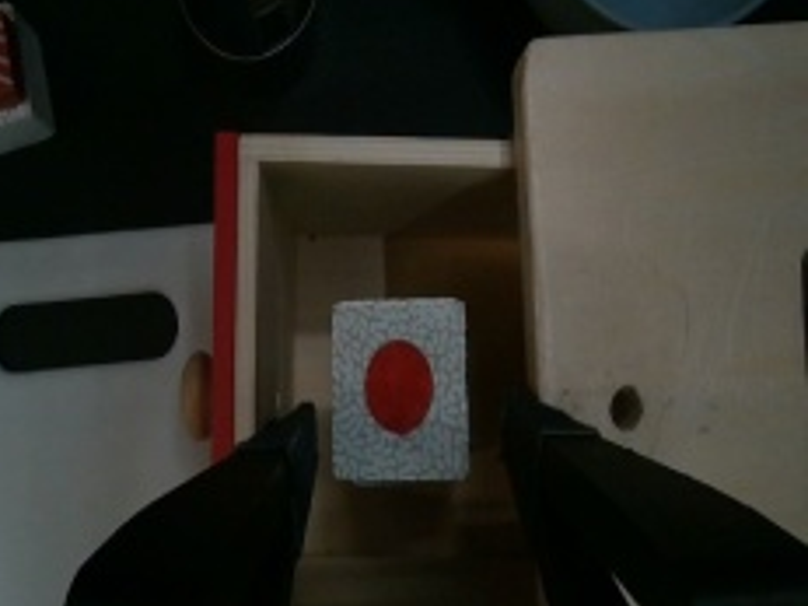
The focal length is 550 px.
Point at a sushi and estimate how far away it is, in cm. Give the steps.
Pixel: (400, 383)
Edges: (334, 390), (466, 390)
Apparent size = 466 - 334 = 132 px
Actual size ≈ 3.8 cm
Depth = focal length × actual size / apparent size = 550 × 3.8 / 132 = 15.8 cm
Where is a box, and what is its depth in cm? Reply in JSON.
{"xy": [666, 208], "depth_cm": 14.8}
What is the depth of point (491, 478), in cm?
24.6
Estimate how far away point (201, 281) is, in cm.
24.9
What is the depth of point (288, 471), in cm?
12.2
